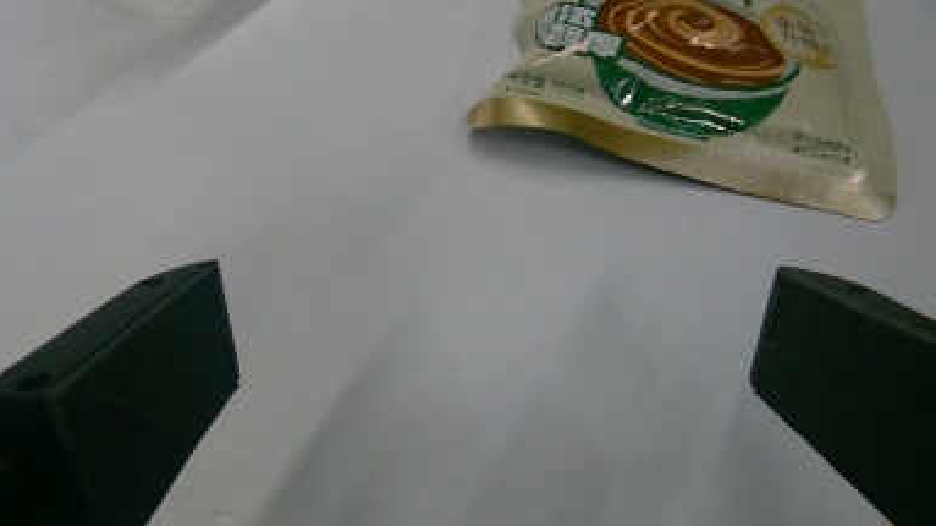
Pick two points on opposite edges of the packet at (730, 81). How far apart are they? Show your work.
Real size ~ 12.0 cm
Edge pixels: (517, 36), (883, 114)
Apparent size = sqrt((883 - 517)**2 + (114 - 36)**2) = 374 px
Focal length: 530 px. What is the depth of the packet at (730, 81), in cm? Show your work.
Depth = focal length * real size / apparent size = 530 * 12.0 / 374 = 17.0 cm
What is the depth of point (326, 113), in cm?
17.5
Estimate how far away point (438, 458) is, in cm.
12.3
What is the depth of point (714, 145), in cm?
15.6
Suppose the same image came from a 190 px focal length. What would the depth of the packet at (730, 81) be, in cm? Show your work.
Depth = focal length * real size / apparent size = 190 * 12.0 / 374 = 6.1 cm
